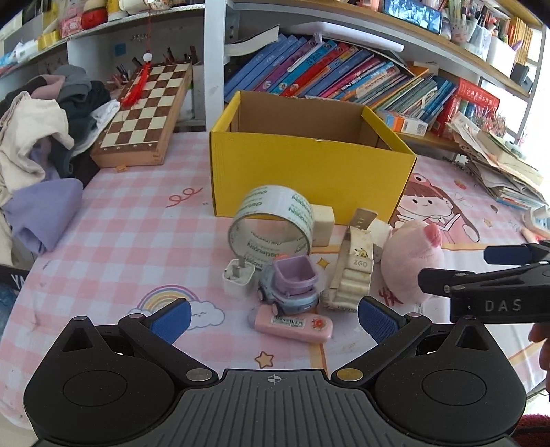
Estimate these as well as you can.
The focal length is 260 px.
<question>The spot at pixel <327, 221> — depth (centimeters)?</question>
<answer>Maybe 28.6 centimeters.</answer>
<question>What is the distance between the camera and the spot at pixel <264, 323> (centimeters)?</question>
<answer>It's 21.7 centimeters away.</answer>
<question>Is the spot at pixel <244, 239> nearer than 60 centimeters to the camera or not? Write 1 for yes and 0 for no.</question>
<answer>1</answer>
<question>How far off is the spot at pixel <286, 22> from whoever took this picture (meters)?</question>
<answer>Roughly 0.558 meters.</answer>
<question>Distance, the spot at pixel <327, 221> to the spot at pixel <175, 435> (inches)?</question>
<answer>Estimated: 10.5 inches.</answer>
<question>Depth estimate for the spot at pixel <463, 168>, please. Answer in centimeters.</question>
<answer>The camera is 57.7 centimeters from the spot at pixel <463, 168>.</answer>
